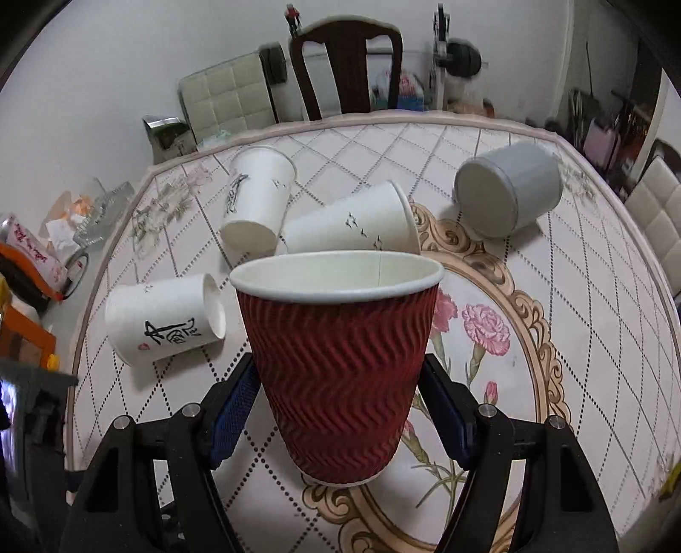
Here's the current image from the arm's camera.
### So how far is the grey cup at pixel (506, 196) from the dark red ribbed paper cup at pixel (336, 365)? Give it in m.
0.20 meters

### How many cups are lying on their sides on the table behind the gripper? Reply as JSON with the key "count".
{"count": 4}

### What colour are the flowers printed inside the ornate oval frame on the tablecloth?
The flowers are pink.

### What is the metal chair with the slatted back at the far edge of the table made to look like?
It looks like dark wood, not metal.

